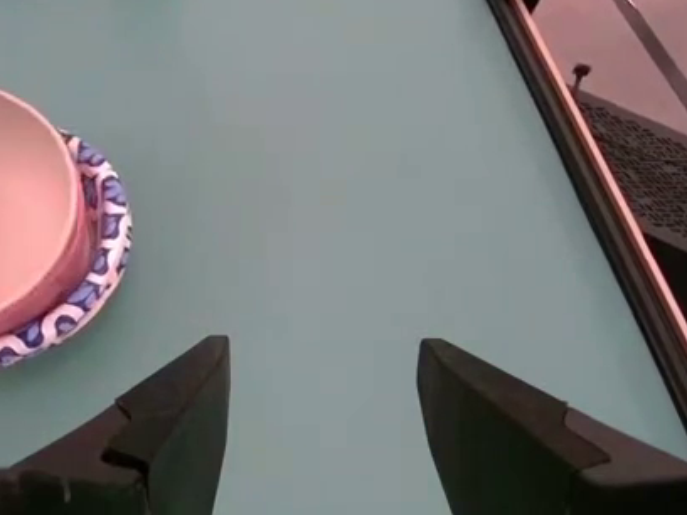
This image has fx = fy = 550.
Identify whichever of point (64, 413) and point (578, 9) lies farther from the camera. point (578, 9)
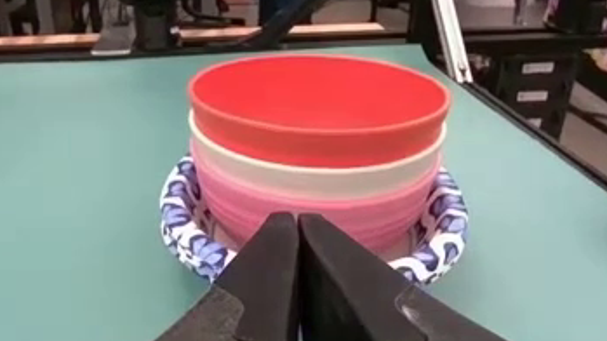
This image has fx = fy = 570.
Identify whichever of point (32, 280) and point (512, 39) lies farther from the camera. point (512, 39)
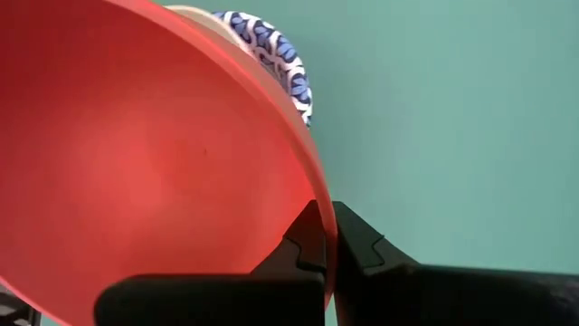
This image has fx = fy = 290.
Identify whichever of point (100, 81) and point (521, 287) lies farther from the camera. point (100, 81)
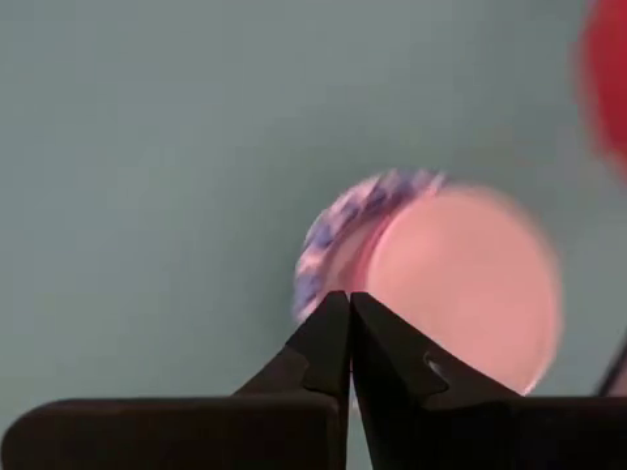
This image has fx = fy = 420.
Identify whichever of point (127, 111) and point (588, 201) lies farther from the camera. point (588, 201)
